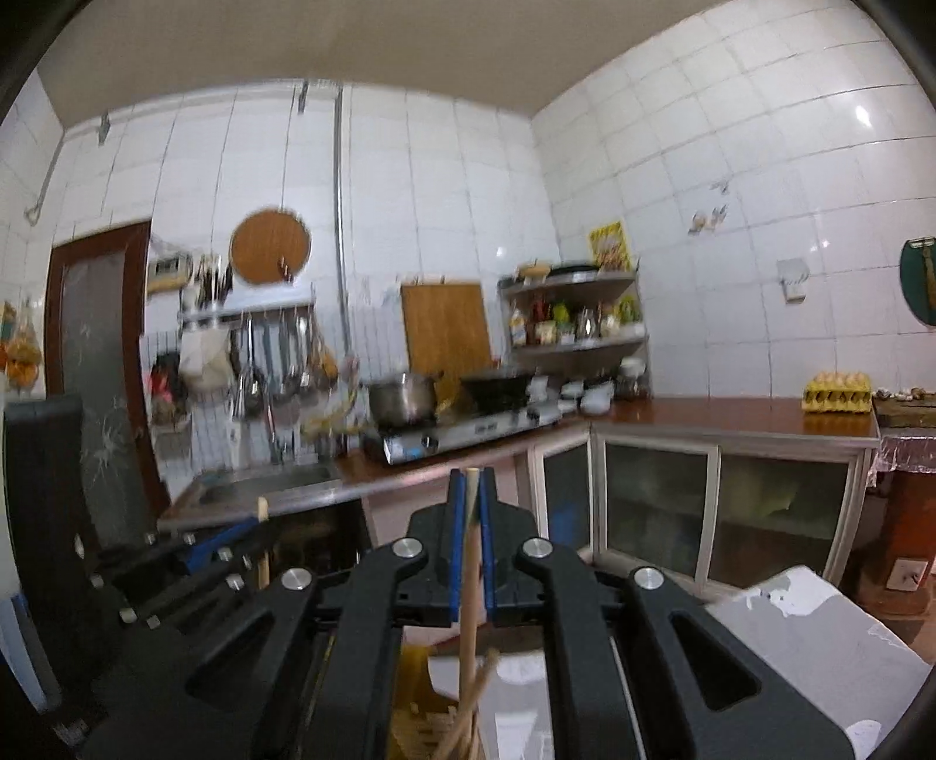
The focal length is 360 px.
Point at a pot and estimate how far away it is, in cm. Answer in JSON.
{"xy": [401, 399], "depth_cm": 120.5}
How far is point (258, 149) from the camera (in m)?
1.233
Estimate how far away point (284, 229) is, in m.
1.310
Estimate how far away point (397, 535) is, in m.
1.016
